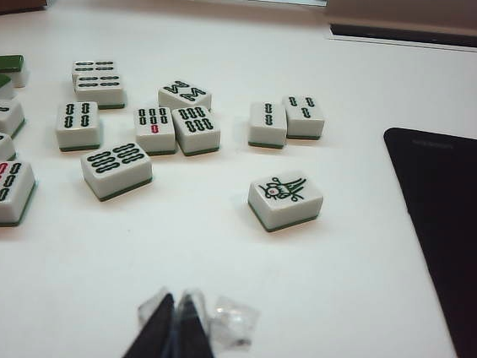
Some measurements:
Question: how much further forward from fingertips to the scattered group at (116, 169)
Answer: 0.170 metres

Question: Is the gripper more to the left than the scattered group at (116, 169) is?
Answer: no

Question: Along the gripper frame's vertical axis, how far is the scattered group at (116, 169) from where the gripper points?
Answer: down: 0.062 metres

